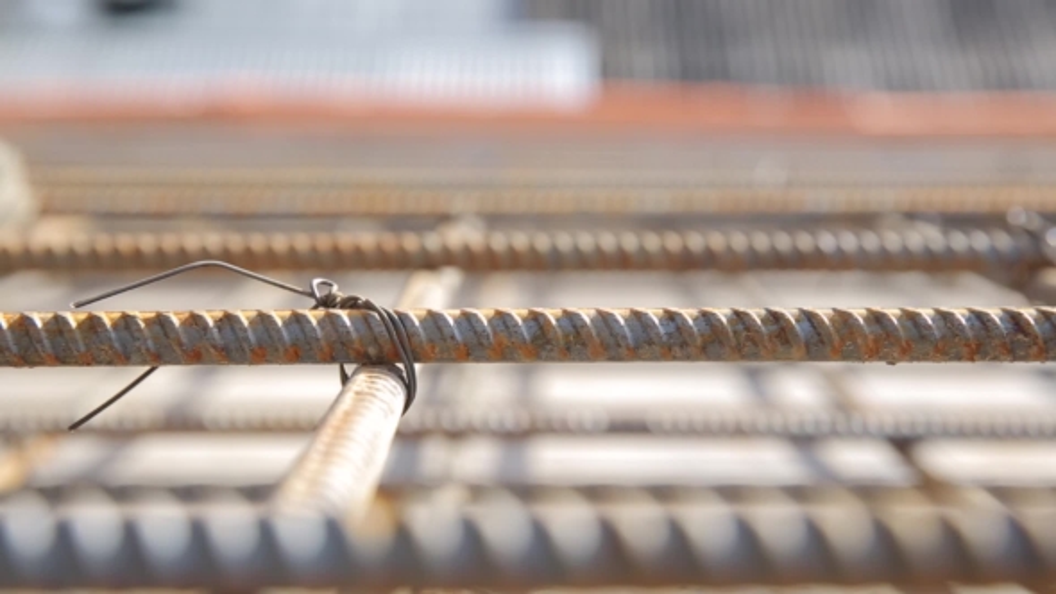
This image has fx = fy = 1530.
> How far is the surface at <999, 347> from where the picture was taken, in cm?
~38.8 cm
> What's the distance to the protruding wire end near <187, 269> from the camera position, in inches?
~15.9 in
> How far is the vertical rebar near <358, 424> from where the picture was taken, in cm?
~35.2 cm
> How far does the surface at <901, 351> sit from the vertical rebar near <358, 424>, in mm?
~140 mm
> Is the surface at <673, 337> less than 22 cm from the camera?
no
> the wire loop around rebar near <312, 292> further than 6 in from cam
yes
